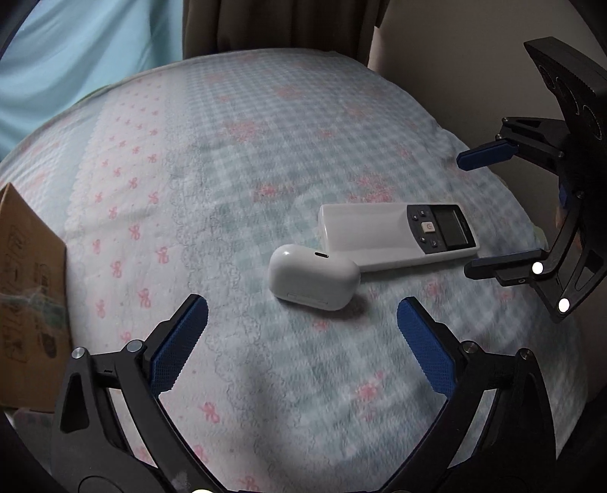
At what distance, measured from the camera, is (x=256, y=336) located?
0.142 metres

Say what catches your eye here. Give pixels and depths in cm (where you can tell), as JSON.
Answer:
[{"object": "cardboard box", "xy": [27, 288]}, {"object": "white remote control", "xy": [395, 235], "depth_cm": 17.5}, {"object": "white earbud case", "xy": [314, 279], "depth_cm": 13.7}, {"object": "patterned bedspread", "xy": [235, 159], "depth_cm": 22.1}]

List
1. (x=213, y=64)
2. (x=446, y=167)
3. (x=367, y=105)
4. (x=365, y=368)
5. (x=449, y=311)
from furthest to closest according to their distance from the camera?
(x=213, y=64), (x=367, y=105), (x=446, y=167), (x=449, y=311), (x=365, y=368)

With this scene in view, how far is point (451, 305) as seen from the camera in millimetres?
164

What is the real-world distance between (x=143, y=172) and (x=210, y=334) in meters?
0.180

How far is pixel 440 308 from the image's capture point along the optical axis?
0.162m

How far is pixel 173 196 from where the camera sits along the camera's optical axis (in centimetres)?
18.9

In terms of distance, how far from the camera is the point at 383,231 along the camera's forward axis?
0.577 feet

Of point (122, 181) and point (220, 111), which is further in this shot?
point (220, 111)

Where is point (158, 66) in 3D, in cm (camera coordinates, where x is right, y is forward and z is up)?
(-49.6, 52.8, 56.7)

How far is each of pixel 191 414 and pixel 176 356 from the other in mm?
79

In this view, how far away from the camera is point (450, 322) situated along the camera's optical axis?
0.511 ft

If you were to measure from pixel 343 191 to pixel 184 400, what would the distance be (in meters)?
0.216

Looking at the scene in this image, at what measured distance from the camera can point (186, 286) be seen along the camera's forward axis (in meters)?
0.152

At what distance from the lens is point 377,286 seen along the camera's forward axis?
16.9 cm

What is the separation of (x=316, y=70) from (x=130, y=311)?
18.78 inches

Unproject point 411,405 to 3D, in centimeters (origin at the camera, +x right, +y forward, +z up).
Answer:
(7.6, 11.9, -12.3)

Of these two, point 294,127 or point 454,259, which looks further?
point 294,127
